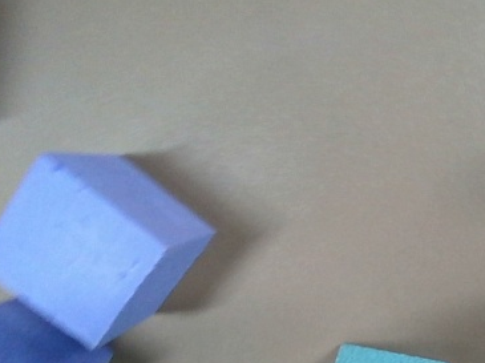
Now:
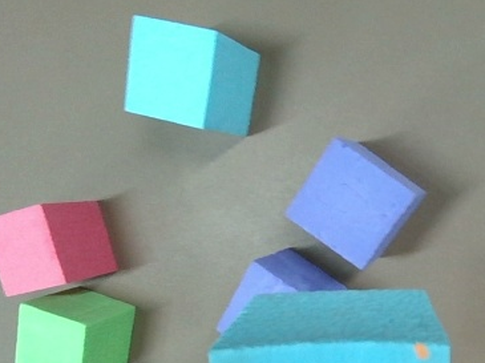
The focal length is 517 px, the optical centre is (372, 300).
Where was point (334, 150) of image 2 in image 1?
[42, 174]
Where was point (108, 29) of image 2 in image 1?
out of view
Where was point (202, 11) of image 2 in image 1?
out of view
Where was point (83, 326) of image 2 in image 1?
out of view
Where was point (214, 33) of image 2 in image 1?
out of view
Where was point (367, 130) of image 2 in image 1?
[134, 139]
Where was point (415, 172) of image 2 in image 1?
[201, 202]
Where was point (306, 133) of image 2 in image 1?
[48, 134]
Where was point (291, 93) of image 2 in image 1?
[23, 74]
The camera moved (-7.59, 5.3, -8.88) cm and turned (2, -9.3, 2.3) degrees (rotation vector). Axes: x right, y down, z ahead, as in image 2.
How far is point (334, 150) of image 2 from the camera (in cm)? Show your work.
In image 1: (42, 174)
Lens distortion: small
Corrected for the turn = (42, 174) rotated by (-2, 9.3, -2.3) degrees = (148, 213)
Parallax in x = 148 − 334 = -186 px
Pixels from centre = 148 − 372 = -224 px
Depth = (focal length × move right − pixels from centre × move ahead) / parallax = (517 × (-7.59) − (-224) × (-8.88)) / (-186) = (-3924.03 − 1989.12) / (-186) = -5913.15 / (-186) = 31.8 cm
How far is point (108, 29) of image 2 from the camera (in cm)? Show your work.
In image 1: out of view, so can't triangulate
Depth ≈ 38.9 cm
